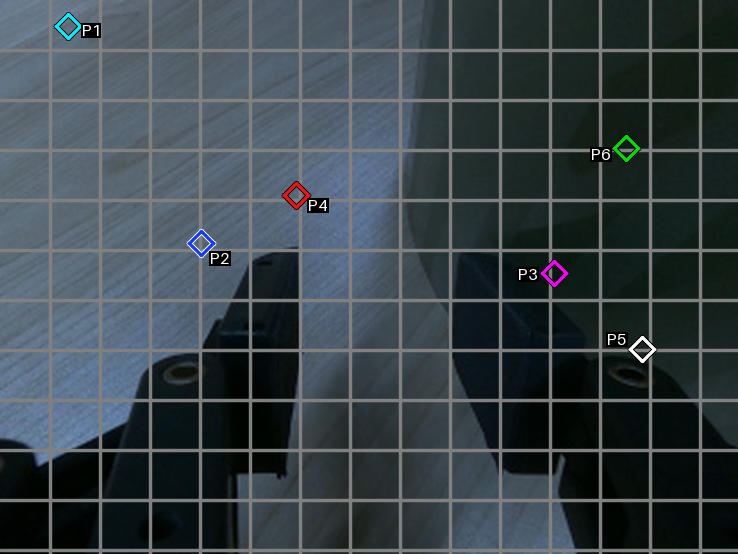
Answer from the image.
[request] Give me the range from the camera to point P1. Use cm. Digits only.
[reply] 17.9
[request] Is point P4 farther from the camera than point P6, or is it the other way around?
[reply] point P4
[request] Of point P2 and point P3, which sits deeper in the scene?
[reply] point P2
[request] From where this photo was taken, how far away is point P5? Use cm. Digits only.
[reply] 9.6
